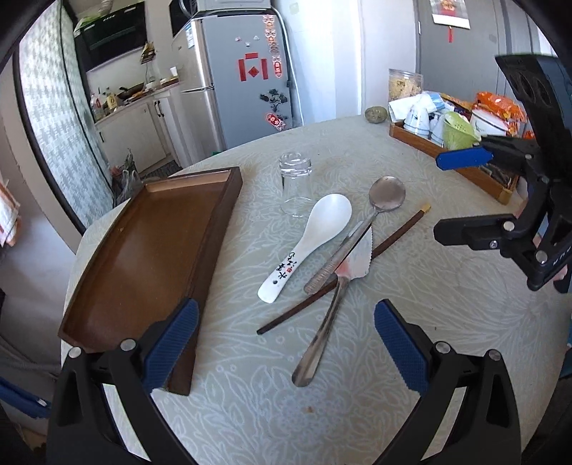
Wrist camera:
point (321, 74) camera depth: 728mm
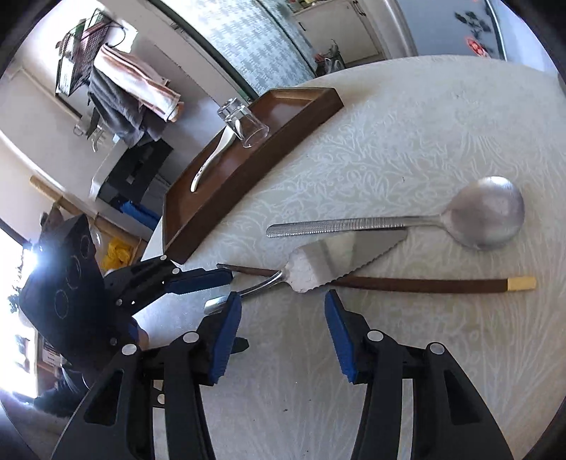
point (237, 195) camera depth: 236mm
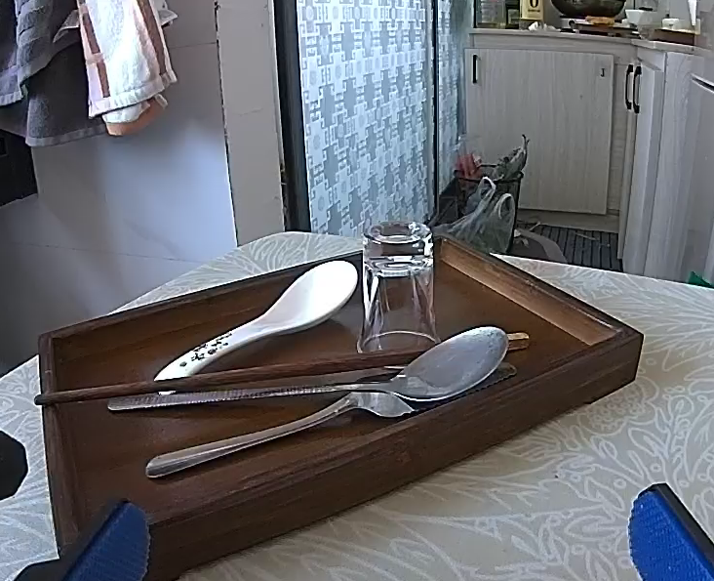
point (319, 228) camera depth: 1138mm
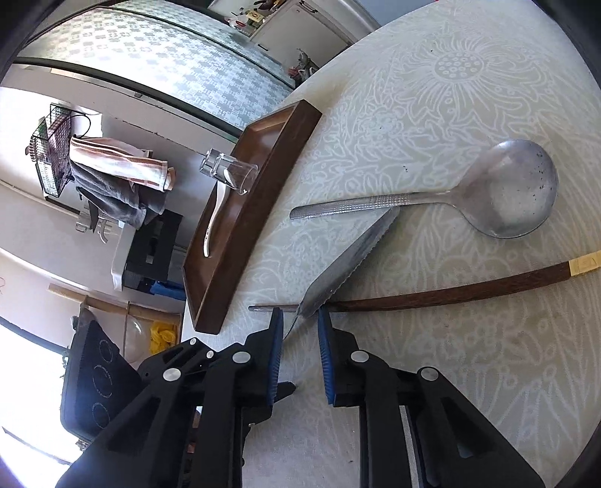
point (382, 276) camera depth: 118mm
